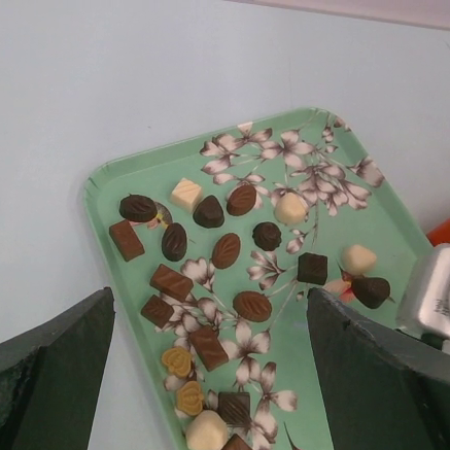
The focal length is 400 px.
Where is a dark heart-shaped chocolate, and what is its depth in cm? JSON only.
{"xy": [207, 215], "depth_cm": 38.8}
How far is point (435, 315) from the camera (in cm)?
16.9
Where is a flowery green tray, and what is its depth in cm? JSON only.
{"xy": [304, 151], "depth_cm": 45.6}
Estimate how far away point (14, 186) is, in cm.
39.4
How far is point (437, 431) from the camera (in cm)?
6.3
